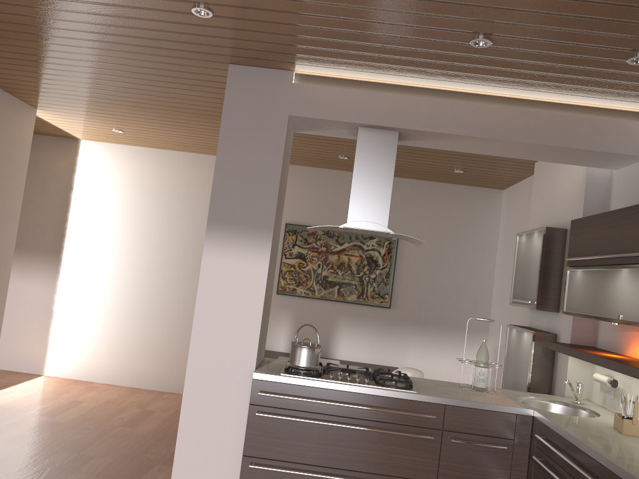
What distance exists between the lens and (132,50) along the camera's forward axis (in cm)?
333

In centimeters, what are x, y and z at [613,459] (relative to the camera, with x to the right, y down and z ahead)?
(120, 90, 226)

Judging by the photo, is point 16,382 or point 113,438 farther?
point 16,382

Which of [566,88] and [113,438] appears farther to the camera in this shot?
[113,438]

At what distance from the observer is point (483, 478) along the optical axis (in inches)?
121

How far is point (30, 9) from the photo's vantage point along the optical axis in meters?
2.92

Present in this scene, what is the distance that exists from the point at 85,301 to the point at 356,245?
3.12m

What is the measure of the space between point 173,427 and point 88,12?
3.50 metres

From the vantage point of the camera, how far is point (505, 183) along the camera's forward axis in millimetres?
5840

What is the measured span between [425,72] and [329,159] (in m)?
2.71

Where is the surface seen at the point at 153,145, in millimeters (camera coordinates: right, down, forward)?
(-1848, -1051, 6151)

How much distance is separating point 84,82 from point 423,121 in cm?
255

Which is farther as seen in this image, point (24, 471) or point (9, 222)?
point (9, 222)

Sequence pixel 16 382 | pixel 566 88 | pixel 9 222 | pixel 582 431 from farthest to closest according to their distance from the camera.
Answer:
1. pixel 16 382
2. pixel 9 222
3. pixel 566 88
4. pixel 582 431

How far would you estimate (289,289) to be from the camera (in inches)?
243

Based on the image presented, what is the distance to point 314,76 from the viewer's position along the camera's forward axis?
3365 millimetres

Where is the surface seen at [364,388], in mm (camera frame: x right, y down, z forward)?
(256, 844, 3126)

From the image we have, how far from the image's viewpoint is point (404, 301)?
6145 mm

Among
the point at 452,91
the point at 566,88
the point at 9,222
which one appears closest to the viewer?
the point at 566,88

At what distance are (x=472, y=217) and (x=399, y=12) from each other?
404cm

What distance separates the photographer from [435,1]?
2322mm

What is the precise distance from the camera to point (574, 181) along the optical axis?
12.9 ft

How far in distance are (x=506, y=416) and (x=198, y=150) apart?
435 centimetres
